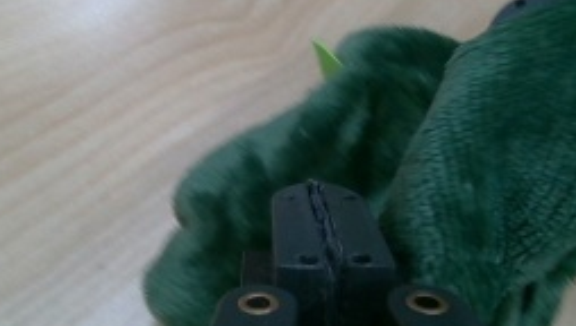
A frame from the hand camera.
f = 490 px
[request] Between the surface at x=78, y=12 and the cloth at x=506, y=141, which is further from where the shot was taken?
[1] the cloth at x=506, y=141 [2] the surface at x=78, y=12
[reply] 2
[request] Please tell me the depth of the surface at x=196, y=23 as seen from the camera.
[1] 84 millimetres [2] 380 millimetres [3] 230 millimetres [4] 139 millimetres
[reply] 3
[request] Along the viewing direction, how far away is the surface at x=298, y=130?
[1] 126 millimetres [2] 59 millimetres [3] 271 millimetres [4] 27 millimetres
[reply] 1
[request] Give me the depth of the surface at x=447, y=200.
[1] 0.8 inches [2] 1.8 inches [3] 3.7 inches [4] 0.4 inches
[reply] 3
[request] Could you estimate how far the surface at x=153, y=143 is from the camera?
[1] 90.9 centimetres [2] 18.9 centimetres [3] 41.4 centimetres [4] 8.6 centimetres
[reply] 2
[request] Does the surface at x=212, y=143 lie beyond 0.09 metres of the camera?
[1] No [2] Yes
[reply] 2
